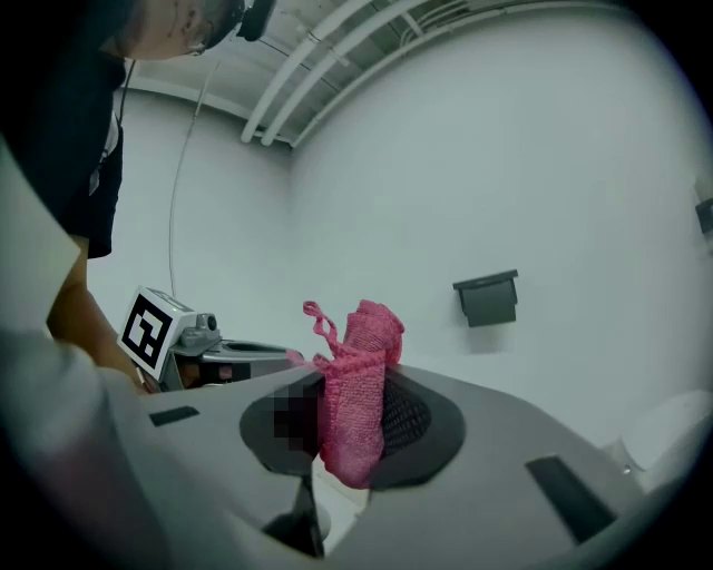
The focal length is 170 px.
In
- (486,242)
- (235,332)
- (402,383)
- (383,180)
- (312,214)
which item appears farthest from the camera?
(312,214)

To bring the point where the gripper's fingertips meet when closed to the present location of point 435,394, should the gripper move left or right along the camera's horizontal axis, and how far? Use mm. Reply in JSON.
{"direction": "right", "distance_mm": 44}

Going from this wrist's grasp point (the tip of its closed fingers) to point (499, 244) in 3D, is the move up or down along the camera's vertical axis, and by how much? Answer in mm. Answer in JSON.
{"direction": "up", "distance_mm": 173}

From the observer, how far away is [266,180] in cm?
117.1

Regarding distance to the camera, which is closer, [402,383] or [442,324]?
[402,383]

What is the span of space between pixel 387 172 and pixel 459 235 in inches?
17.59

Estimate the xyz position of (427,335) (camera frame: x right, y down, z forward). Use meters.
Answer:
(0.257, 0.195, 0.584)

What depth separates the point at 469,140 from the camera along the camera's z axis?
1.468 feet

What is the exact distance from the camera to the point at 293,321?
1.129 m

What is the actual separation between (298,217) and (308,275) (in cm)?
47.6

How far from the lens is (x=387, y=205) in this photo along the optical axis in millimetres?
697

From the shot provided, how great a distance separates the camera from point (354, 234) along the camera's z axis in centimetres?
82.1

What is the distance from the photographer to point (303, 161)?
1.203 metres

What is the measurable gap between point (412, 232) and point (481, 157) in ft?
1.252

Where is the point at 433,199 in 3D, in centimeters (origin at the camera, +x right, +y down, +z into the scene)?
(28.4, -31.1, 56.3)

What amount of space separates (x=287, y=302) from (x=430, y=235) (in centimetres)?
98.5

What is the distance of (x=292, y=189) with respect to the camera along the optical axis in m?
1.282

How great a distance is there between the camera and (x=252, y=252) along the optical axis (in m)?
1.009

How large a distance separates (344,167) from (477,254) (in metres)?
0.848

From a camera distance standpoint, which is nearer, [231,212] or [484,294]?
[484,294]

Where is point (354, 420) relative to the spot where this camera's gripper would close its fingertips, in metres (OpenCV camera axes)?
(0.005, 0.032, -0.019)

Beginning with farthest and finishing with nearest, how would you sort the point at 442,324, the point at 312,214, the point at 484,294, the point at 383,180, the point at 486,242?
the point at 312,214, the point at 383,180, the point at 442,324, the point at 486,242, the point at 484,294

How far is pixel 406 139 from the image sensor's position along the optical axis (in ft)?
2.031

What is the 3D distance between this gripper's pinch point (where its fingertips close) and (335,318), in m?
0.819

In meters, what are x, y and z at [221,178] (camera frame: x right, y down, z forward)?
(-0.969, -0.742, 0.890)

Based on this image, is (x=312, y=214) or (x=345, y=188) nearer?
(x=345, y=188)

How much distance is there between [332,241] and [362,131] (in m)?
0.680
